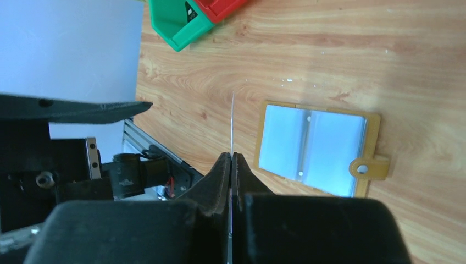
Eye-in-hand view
- What width must the gripper clear to close on the card holder?
- 9.9 centimetres
- How big is the card holder along its longest side?
- 17.1 centimetres
- Which of these two is further from the camera: the green bin, the card holder?
- The green bin
